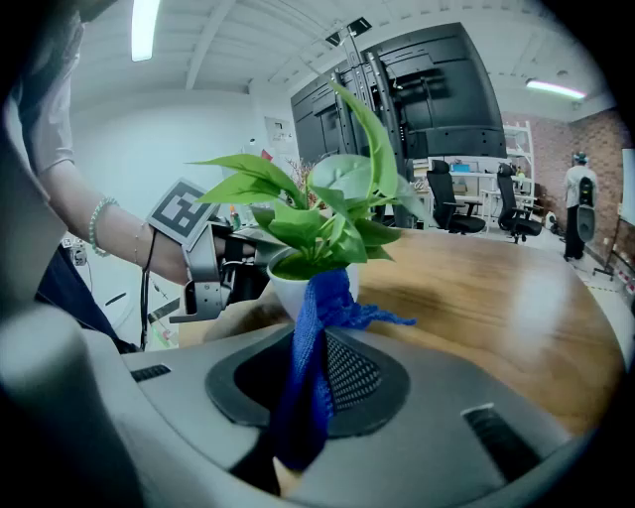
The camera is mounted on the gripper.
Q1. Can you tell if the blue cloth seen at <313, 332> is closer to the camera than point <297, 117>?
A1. yep

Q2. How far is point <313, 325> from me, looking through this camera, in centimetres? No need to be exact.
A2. approx. 10 centimetres

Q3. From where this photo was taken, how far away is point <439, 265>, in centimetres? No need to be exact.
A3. approx. 23 centimetres

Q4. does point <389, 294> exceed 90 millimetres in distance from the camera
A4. yep

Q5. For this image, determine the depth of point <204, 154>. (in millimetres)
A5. approx. 1219 millimetres

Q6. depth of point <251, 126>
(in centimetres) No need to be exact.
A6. approx. 145 centimetres

